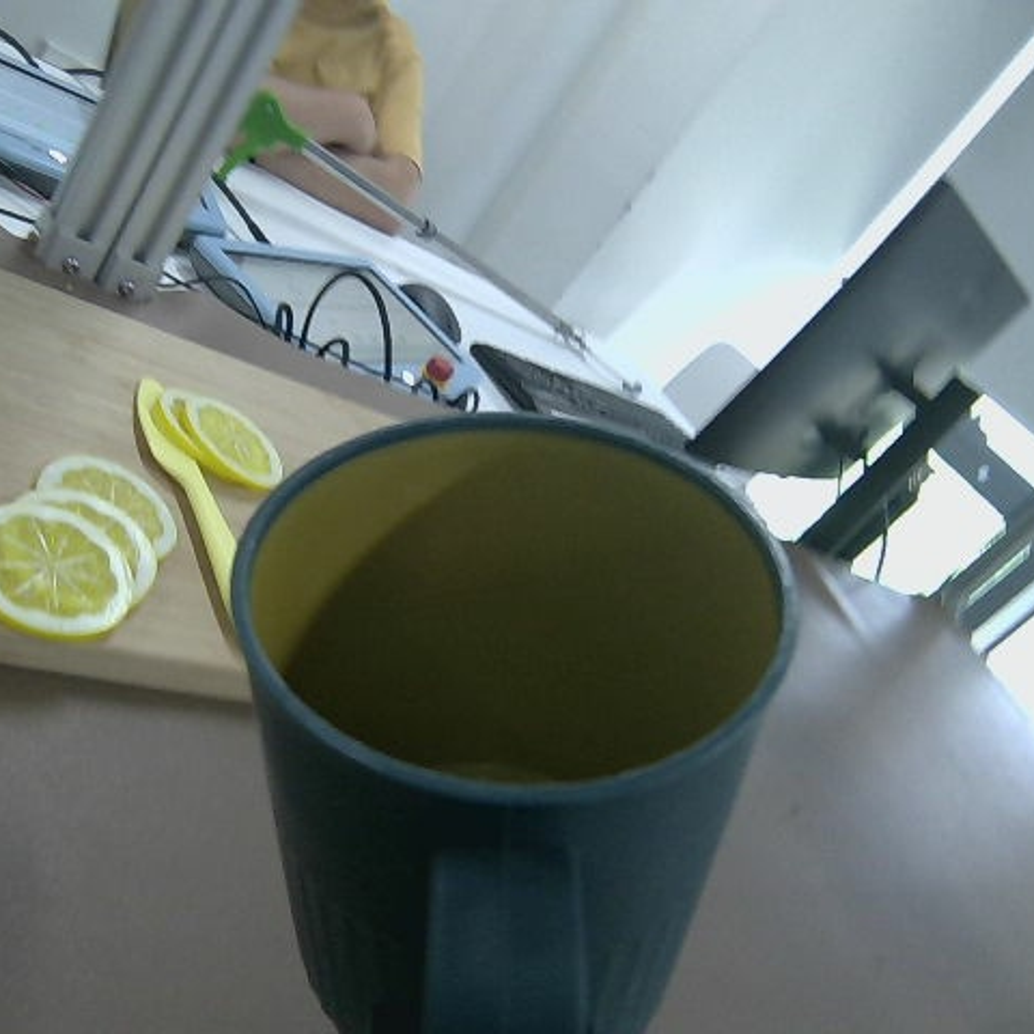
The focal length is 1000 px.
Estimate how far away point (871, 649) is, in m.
0.994
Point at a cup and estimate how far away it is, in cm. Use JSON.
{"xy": [466, 860], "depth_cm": 11.8}
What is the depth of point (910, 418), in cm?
111.3
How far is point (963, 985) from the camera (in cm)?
58.1
